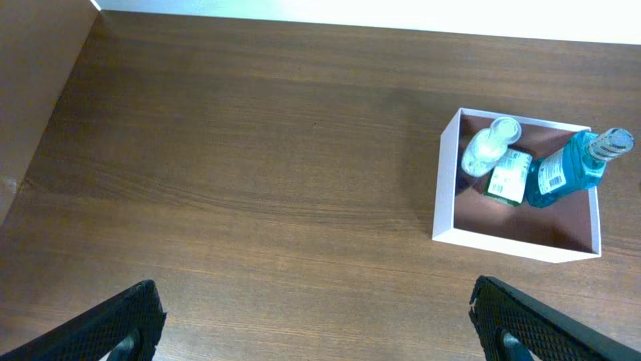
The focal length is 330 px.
From this vantage point, how far off is the surface at x=443, y=158, in millimeters?
=> About 540 millimetres
From this vantage point, how far off is the surface at x=356, y=38, in millimeters?
=> About 664 millimetres
From this vantage point, how far off is the surface at x=68, y=317, in millimeters?
=> About 501 millimetres
From this vantage point, how far off is the surface at x=224, y=145, in millimeters?
=> About 591 millimetres
From this vantage point, how far off is the surface at x=541, y=126, in millimeters?
=> About 491 millimetres
From this vantage point, how far off is the surface at x=371, y=238, in millimeters?
=> About 525 millimetres
Find the depth of the surface at x=51, y=343. In millimeters, please.
=> About 60 millimetres
